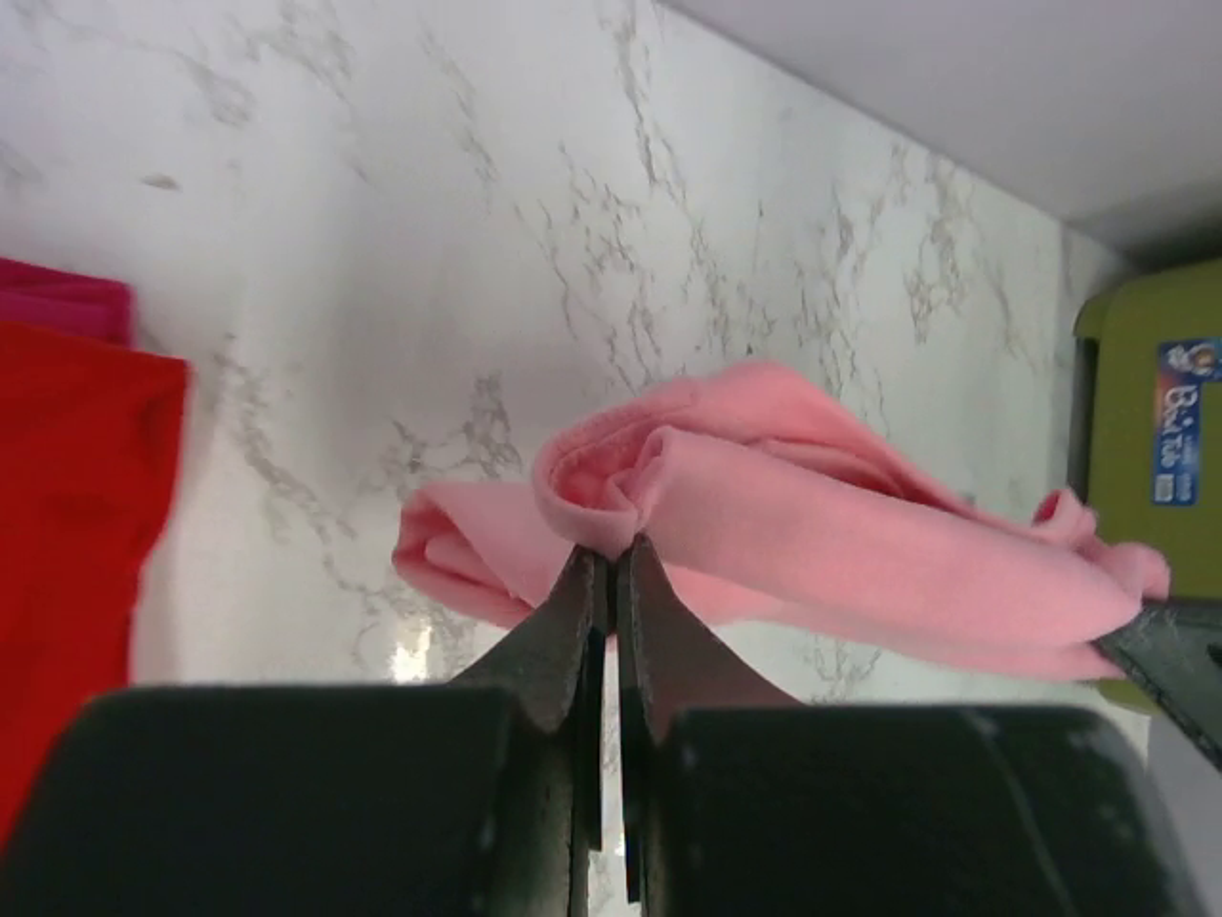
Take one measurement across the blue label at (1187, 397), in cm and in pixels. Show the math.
Real span ≈ 11.8 cm
Endpoints: (1183, 504), (1190, 340)
Span in pixels = sqrt((1190 - 1183)^2 + (504 - 340)^2) = 164 px
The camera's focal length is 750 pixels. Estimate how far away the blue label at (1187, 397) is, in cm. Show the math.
Distance from the camera = focal length * real span / span in pixels = 750 * 11.8 / 164 = 54.0 cm
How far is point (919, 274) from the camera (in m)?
0.513
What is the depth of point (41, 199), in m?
0.267
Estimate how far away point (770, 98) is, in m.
0.444
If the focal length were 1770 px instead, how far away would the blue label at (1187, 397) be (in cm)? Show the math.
Distance from the camera = focal length * real span / span in pixels = 1770 * 11.8 / 164 = 127.4 cm
